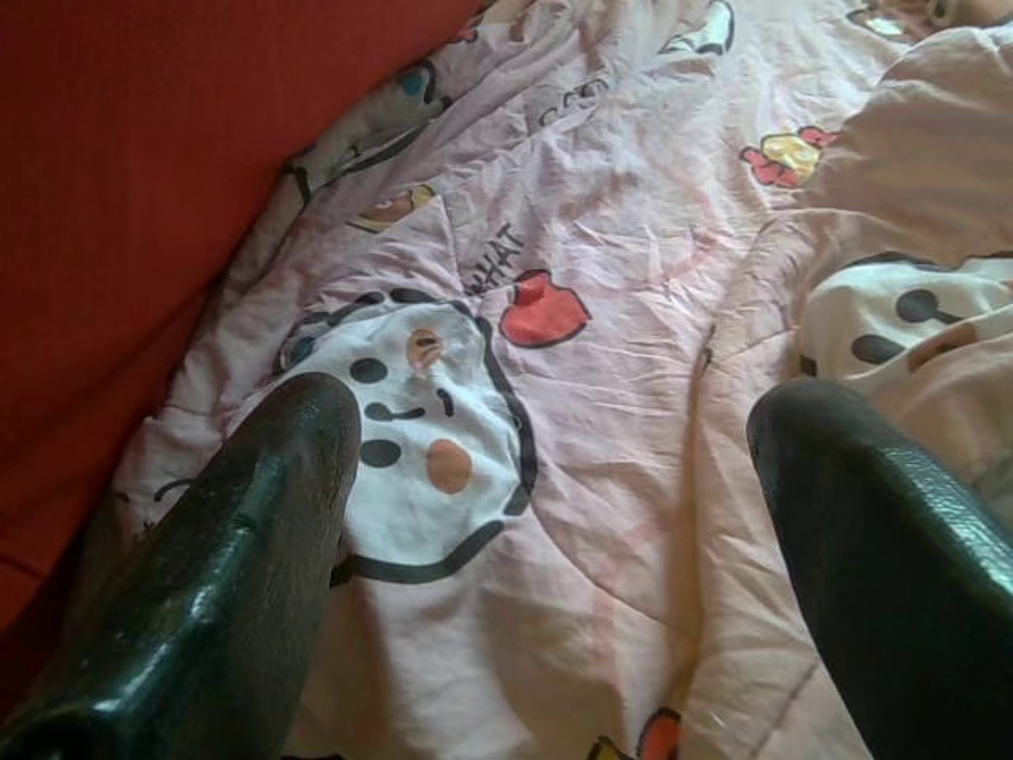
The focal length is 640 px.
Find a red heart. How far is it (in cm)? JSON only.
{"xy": [542, 311], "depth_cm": 41.4}
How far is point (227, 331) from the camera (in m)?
0.426
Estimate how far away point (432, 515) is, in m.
0.321
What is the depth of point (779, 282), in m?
0.392
